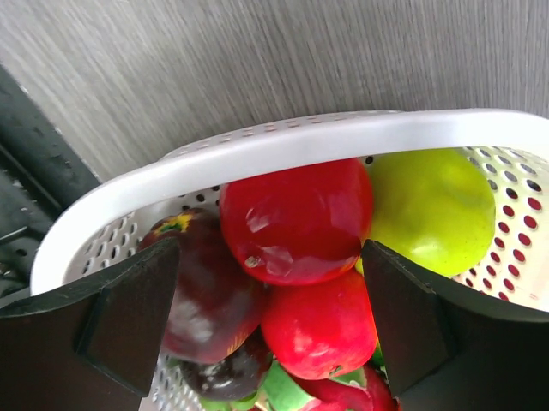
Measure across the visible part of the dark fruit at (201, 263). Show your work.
Actual span ≈ 8.1 cm
Opposite edges: (189, 208), (223, 359)
Span in pixels = sqrt((223 - 189)^2 + (359 - 208)^2) = 155 px
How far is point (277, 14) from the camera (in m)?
0.160
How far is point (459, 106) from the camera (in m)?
0.197
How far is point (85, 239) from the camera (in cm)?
11.3
